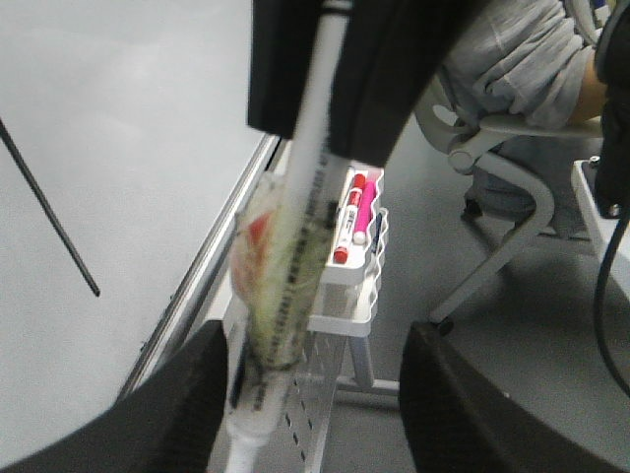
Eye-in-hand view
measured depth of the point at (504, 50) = 68.1 centimetres
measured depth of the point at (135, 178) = 23.1 centimetres
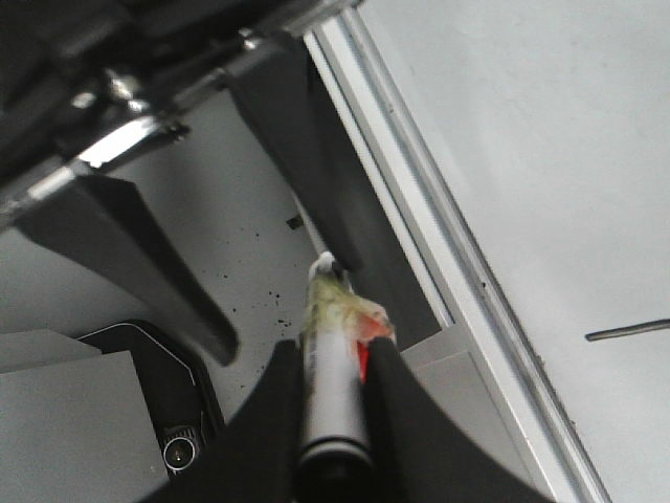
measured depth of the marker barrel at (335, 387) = 9.7 centimetres
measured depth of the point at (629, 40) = 16.2 centimetres
